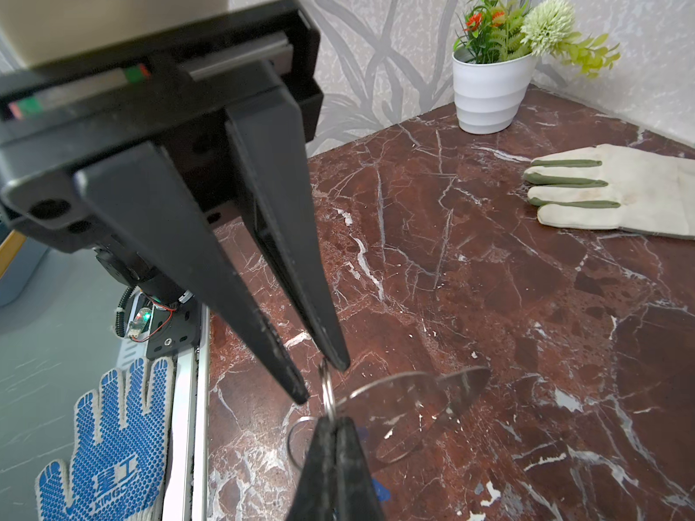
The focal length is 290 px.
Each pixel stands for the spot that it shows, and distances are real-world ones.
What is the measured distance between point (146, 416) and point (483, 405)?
0.35 m

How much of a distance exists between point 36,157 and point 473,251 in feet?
1.32

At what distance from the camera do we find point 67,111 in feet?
0.22

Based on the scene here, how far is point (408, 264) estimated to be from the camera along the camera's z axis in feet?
1.30

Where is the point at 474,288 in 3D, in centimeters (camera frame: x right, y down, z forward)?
(14.9, 3.1, 35.5)

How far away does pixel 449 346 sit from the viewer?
0.32 metres

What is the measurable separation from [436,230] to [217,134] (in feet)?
1.24

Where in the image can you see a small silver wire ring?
[328, 393]

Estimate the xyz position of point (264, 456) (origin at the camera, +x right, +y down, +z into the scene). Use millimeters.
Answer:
(-81, 178, 281)

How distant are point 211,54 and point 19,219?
0.07m

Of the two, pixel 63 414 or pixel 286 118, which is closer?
pixel 286 118

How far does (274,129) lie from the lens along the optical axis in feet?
0.27

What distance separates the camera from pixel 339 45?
58.3 centimetres

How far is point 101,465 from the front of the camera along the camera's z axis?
0.29 meters

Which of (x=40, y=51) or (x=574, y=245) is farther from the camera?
(x=574, y=245)

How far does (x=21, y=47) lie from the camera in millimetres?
60

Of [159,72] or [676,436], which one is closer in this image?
[159,72]

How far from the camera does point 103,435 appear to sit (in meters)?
0.31
